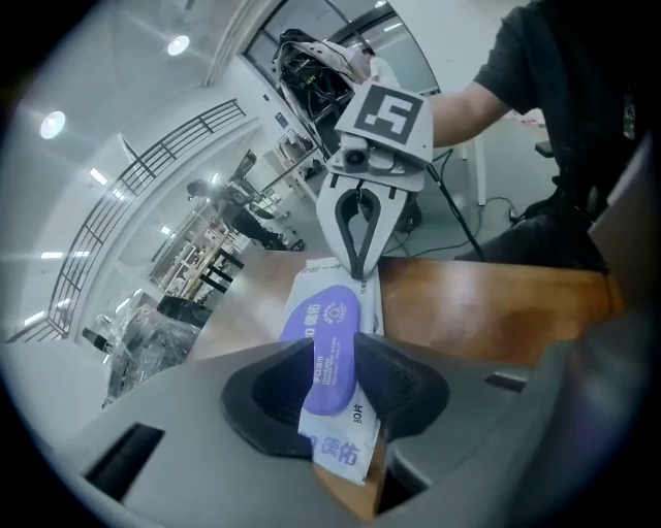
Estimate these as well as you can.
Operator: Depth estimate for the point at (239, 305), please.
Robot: 32.7 centimeters.
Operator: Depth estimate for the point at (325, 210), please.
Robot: 15.5 centimeters.
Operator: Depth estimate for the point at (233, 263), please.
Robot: 190.9 centimeters.
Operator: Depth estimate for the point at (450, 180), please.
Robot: 135.1 centimeters.
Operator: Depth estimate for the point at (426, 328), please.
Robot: 11.2 centimeters.
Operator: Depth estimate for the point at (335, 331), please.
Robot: 12.5 centimeters.
